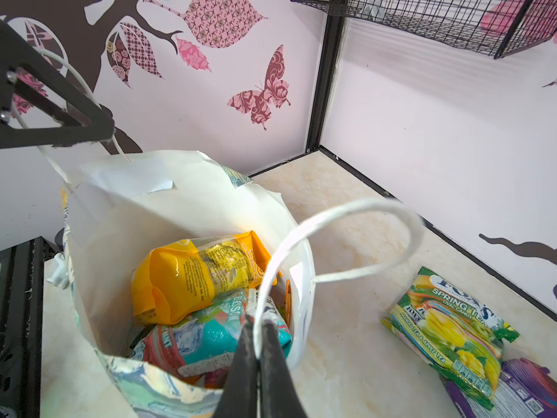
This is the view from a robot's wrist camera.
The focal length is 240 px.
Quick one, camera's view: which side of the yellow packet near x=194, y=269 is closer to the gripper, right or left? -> right
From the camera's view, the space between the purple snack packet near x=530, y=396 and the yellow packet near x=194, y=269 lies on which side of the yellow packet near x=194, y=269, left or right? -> right
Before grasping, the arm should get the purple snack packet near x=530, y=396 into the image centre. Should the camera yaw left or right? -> right
